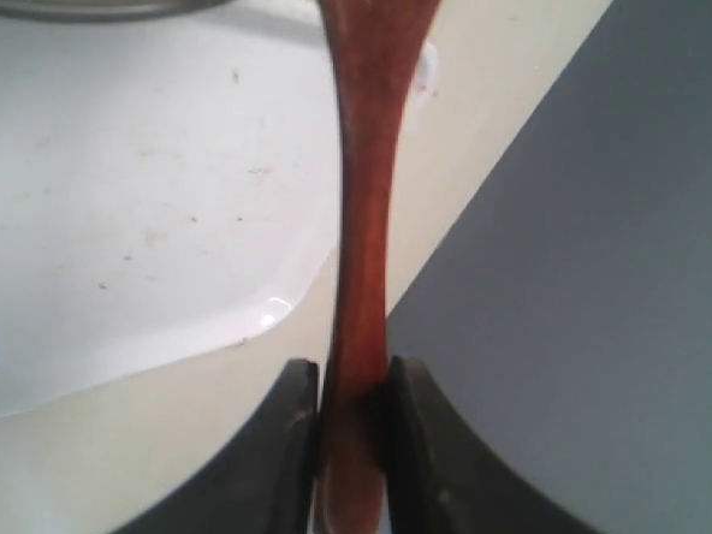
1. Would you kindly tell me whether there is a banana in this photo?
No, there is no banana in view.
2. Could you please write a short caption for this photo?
A black gripper holds a reddish-brown utensil above a pale table with a white tray on it.
3. please estimate depth for the reddish-brown wooden spoon at (362, 219)
0.091 m
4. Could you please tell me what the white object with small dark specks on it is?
A white tray
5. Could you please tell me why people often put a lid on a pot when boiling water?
A lid traps heat, so the water boils faster and less energy is used.
